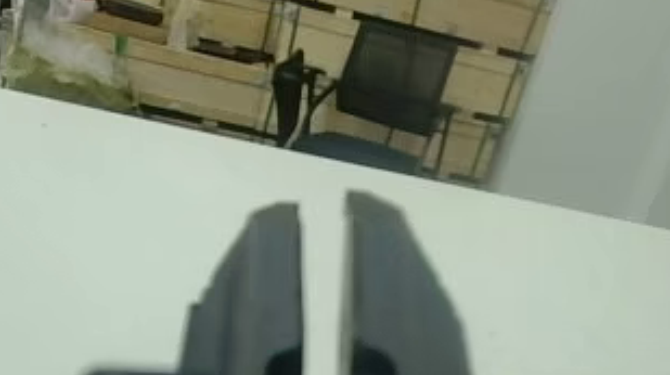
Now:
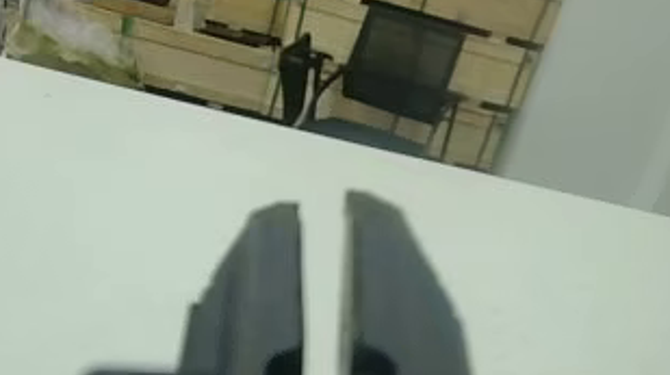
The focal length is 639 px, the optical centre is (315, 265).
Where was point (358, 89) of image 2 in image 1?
[352, 103]
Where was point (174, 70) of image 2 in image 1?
[168, 88]
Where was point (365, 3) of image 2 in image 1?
[356, 18]
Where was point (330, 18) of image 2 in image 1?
[322, 33]
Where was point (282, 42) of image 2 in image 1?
[276, 58]
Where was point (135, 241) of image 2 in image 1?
[128, 268]
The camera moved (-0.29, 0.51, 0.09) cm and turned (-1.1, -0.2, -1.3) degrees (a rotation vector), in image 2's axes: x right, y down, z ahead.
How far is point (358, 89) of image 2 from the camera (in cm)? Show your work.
In image 1: (352, 103)
Lens distortion: small
Corrected for the turn = (352, 103) rotated by (1.1, 0.2, 1.3) degrees = (358, 91)
Shift in y = 91 - 89 = 2 px, too small to triangulate
Depth ~ 229.9 cm
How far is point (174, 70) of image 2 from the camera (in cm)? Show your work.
In image 1: (168, 88)
Lens distortion: small
Corrected for the turn = (168, 88) rotated by (1.1, 0.2, 1.3) degrees = (174, 72)
Shift in y = 72 - 70 = 2 px, too small to triangulate
Depth ~ 236.6 cm
